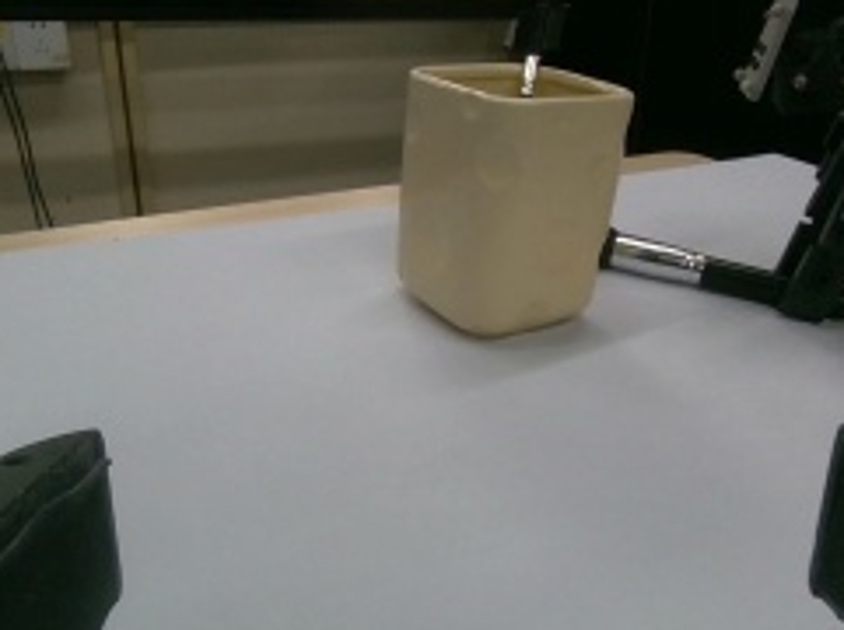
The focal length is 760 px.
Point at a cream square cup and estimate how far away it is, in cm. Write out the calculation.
Location: (509, 176)
Endpoints: (497, 333), (520, 96)
Apparent size = sqrt((520 - 497)^2 + (333 - 96)^2) = 238 px
Real size ≈ 10.3 cm
Distance = focal length * real size / apparent size = 760 * 10.3 / 238 = 32.9 cm
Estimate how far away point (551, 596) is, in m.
0.225
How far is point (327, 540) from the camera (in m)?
0.241
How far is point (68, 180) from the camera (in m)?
1.407
